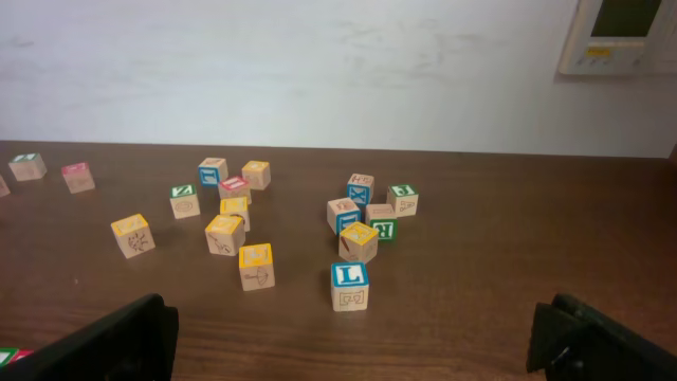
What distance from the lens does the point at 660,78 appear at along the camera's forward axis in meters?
0.56

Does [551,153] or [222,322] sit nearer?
[222,322]

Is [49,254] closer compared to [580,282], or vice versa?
[580,282]

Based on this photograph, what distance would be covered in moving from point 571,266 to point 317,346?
0.931 ft

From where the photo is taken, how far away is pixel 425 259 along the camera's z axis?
37.2 centimetres

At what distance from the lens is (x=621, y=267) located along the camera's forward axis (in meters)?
0.36

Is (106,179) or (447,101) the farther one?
(447,101)

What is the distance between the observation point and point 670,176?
1.816 feet

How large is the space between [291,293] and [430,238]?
0.18m

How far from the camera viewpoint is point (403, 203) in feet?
1.45

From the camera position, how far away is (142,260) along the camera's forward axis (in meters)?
0.37

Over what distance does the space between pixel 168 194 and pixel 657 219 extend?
661 millimetres

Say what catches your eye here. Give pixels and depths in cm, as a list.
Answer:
- small panel (624, 31): 51.4 cm

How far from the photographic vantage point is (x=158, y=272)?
0.35 metres

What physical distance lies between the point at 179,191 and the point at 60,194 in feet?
0.65

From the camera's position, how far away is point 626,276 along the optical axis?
35.1cm

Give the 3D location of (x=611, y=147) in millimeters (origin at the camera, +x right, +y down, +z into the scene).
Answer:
(503, -76, 618)

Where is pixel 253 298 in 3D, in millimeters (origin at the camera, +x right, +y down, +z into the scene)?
(-77, 103, 322)
